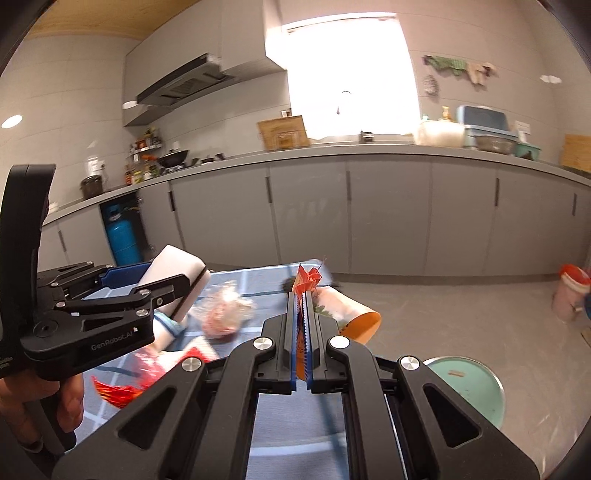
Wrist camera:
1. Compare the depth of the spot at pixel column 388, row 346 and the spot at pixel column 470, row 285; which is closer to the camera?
spot at pixel column 388, row 346
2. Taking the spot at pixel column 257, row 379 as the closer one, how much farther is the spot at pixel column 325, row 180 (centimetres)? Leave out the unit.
104.0
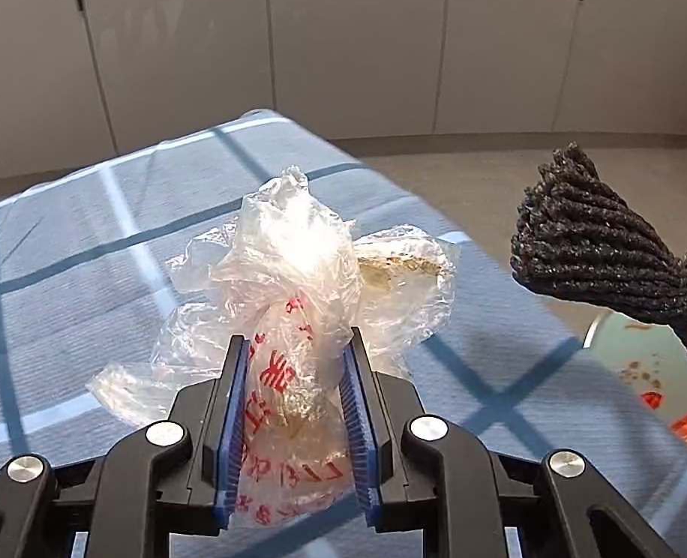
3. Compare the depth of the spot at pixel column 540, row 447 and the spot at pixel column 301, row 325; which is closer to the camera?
spot at pixel column 301, row 325
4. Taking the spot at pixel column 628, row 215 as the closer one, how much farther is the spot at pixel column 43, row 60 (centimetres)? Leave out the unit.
70.0
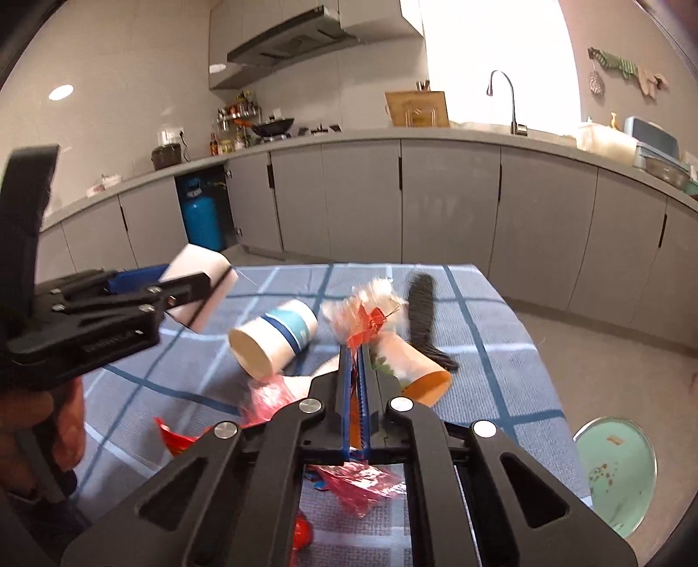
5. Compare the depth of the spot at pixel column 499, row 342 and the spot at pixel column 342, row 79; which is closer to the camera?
spot at pixel column 499, row 342
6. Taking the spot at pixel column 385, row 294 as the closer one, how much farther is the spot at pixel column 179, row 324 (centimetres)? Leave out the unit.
7.0
